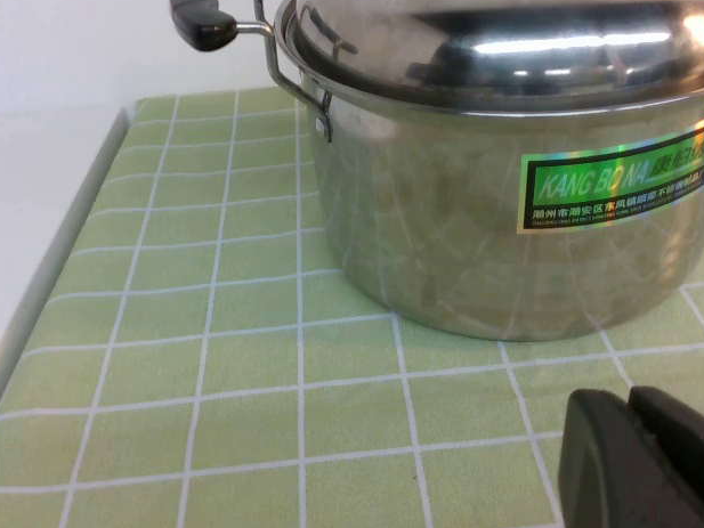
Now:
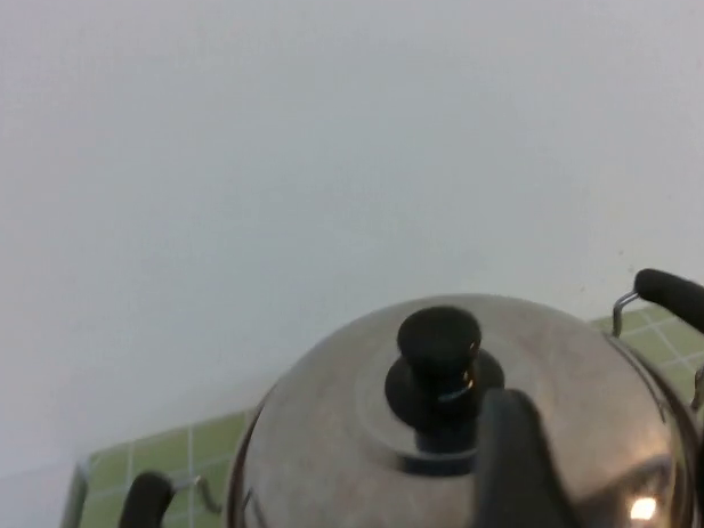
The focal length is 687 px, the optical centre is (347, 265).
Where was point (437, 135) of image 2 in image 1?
out of view
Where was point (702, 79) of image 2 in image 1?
out of view
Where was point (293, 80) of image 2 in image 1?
out of view
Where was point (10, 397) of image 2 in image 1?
[63, 3]
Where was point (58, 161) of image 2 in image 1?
out of view
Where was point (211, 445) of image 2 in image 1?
[258, 102]
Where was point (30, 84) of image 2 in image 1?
out of view
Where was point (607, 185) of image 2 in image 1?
out of view
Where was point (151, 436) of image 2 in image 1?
[198, 88]
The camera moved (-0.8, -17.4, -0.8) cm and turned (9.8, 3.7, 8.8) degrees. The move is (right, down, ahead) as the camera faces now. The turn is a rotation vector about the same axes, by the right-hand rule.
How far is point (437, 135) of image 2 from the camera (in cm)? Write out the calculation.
Match in image 1: out of view, so can't triangulate
Depth ≈ 50.6 cm
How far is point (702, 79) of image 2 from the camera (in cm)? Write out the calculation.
Match in image 1: out of view, so can't triangulate
Depth ≈ 52.7 cm
